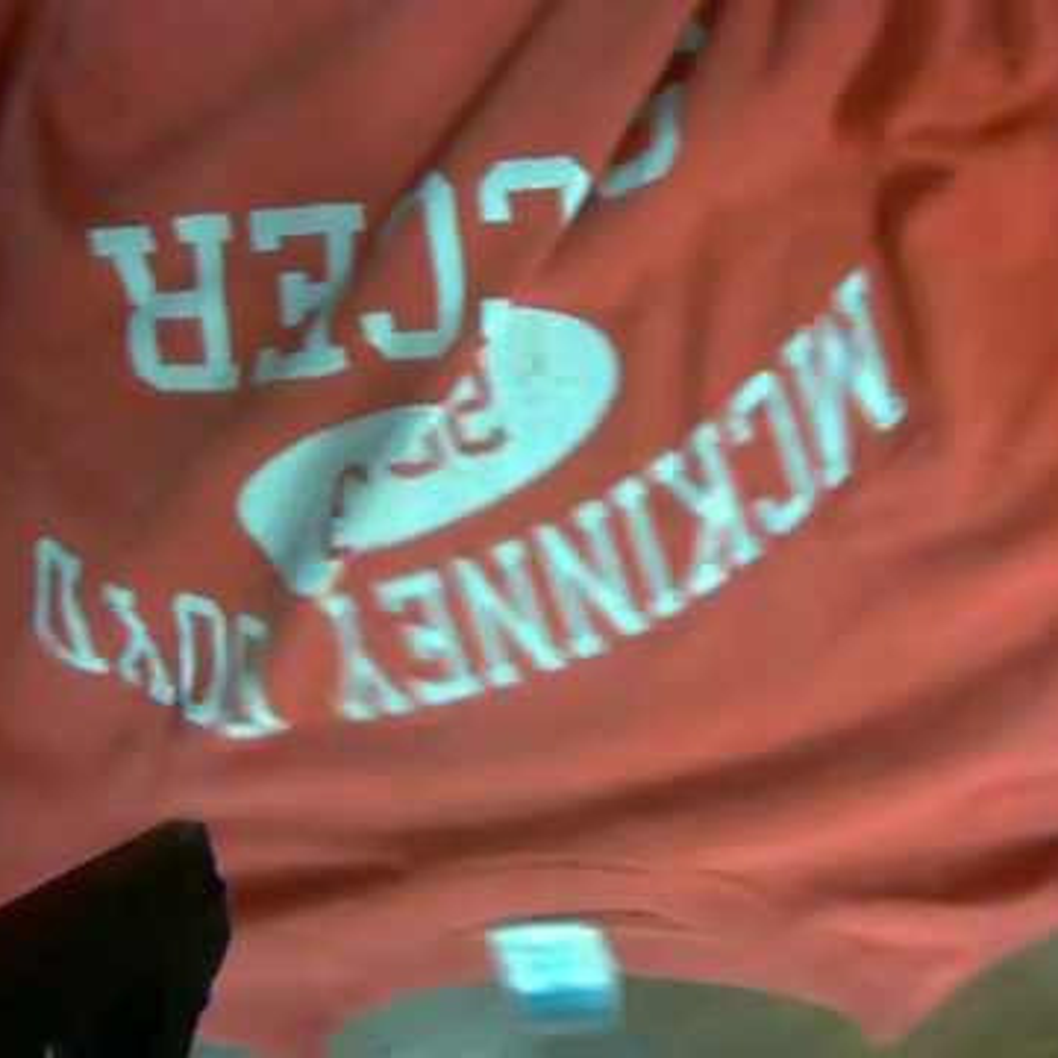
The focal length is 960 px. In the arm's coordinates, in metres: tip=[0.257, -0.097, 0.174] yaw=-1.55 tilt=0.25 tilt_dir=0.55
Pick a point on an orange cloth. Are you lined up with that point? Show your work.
Orange cloth: at (668, 468)
Going straight down, the gripper lands at: (751, 512)
Offset right in the picture: about -0.024 m
Offset up in the picture: about 0.012 m
Picture right, in the arm's axes = (cos(yaw), sin(yaw)) = (cos(-1.55), sin(-1.55)) = (0.021, -1.000)
Picture up, in the arm's axes = (-sin(yaw), cos(yaw)) = (1.000, 0.021)
Move = offset right * picture right + offset up * picture up = -0.024 * (0.021, -1.000) + 0.012 * (1.000, 0.021) = (0.011, 0.024) m
Goal = tip + move = (0.257, -0.097) + (0.011, 0.024) = (0.268, -0.073) m
Distance to move = sqrt(0.011^2 + 0.024^2) = 0.026 m
Lined up (within 0.02 m)? 0.026 >= 0.02, so no
